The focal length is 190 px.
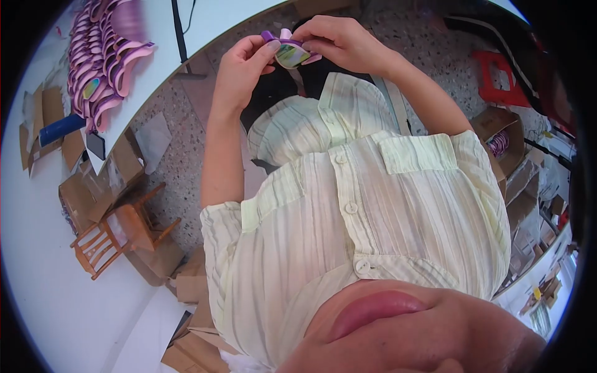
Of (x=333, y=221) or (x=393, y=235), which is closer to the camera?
(x=393, y=235)

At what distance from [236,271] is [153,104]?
1317 millimetres

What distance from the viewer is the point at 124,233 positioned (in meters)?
1.079

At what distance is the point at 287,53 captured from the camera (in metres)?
0.290

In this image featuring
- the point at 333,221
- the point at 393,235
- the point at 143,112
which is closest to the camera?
the point at 393,235

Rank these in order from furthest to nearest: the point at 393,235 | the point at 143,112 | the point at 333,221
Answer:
the point at 143,112
the point at 333,221
the point at 393,235

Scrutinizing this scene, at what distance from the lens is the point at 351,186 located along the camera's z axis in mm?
204

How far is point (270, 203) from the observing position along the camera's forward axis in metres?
0.219

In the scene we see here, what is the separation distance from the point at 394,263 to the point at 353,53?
0.245 m

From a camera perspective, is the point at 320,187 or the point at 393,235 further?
the point at 320,187

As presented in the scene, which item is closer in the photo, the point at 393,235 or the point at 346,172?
the point at 393,235

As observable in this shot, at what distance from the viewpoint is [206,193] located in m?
0.317

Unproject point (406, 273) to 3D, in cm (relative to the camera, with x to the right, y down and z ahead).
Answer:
(10.1, 6.4, 13.6)

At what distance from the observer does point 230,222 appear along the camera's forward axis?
0.922ft

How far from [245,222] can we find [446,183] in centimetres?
25.4

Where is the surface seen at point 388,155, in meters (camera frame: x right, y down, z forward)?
(0.110, -0.050, 0.192)

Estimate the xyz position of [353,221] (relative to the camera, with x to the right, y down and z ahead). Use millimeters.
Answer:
(62, 21, 184)

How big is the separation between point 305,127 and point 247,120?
216mm

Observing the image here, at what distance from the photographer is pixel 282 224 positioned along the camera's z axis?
0.200 metres

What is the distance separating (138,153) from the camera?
3.176 ft

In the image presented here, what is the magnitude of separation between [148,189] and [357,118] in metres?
1.715

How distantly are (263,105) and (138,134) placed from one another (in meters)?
1.232

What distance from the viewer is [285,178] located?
0.717 feet
